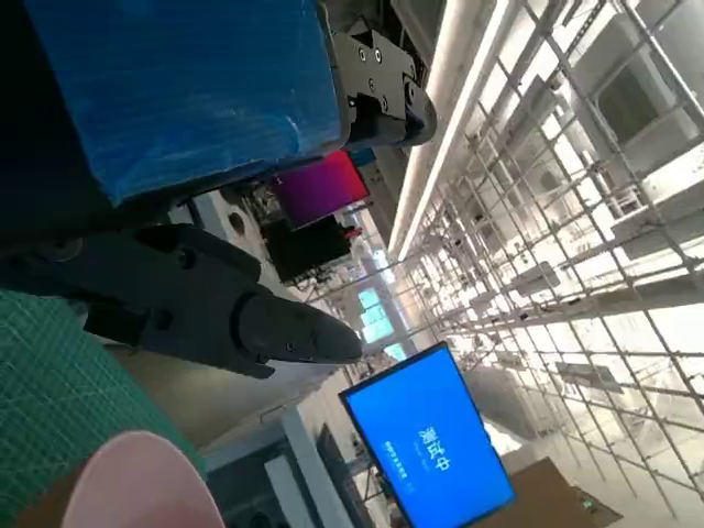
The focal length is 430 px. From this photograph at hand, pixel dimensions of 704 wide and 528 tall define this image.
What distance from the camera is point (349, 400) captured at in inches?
44.01

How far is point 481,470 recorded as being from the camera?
1.140m

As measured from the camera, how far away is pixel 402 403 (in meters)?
1.131

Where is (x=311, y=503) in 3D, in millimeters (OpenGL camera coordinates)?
(-90, -553, -1002)

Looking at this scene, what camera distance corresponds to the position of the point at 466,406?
115.0cm

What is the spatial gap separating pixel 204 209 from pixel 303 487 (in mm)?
753

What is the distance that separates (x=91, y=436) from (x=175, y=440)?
0.152 m

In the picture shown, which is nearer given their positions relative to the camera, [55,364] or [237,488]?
[55,364]

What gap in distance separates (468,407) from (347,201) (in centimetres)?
85.0

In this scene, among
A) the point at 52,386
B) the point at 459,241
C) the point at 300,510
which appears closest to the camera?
the point at 52,386

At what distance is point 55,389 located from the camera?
1.219ft

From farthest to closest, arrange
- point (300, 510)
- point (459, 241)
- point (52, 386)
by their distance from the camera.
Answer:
point (459, 241) → point (300, 510) → point (52, 386)

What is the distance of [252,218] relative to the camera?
67.66 inches

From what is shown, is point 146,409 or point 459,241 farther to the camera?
point 459,241

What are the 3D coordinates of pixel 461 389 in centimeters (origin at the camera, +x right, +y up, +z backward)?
(29.7, -33.0, -115.3)

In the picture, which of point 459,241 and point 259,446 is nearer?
point 259,446

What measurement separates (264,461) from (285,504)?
10.7cm

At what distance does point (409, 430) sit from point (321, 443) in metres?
0.232

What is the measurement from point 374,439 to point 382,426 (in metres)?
0.039

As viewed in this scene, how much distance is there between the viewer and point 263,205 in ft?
6.077

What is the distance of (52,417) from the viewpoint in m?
0.355

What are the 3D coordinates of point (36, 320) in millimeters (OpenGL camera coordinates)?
(-284, -49, -387)

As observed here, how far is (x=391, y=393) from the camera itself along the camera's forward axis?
3.707 feet
